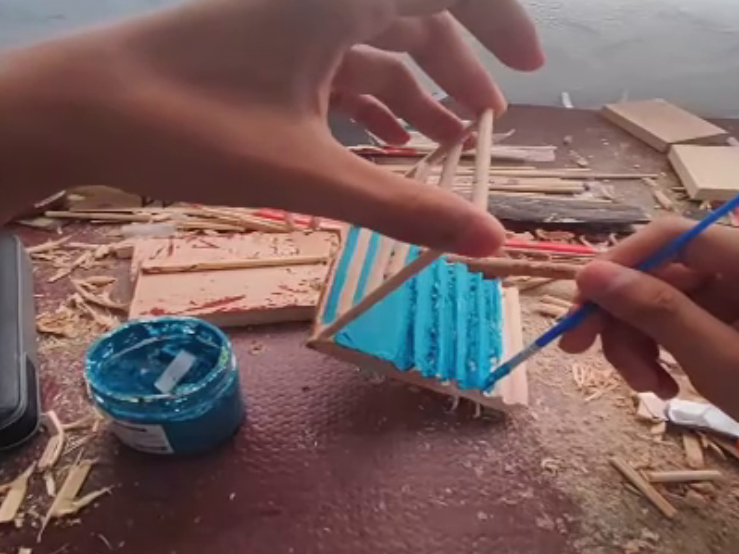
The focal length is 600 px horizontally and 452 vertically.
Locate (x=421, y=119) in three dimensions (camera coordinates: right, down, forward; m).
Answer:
(0.019, -0.076, 0.221)

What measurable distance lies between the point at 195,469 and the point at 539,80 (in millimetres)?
554

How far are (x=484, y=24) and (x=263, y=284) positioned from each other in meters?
0.20

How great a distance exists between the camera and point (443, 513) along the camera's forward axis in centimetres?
22.6

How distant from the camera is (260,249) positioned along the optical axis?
0.34 meters

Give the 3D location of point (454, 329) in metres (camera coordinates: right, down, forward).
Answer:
(0.037, 0.031, 0.266)

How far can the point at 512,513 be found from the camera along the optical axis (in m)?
0.23

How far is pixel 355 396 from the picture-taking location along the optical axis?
27.3cm

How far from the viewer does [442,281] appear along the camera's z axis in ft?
0.93

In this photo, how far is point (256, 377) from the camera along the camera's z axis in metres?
0.28

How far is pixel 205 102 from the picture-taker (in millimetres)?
134

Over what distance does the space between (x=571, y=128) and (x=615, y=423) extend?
15.68 inches

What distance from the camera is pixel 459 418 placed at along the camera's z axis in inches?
10.47

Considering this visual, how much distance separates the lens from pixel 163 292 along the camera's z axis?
30.6cm

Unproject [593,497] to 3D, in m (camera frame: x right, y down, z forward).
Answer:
(0.088, 0.115, 0.235)
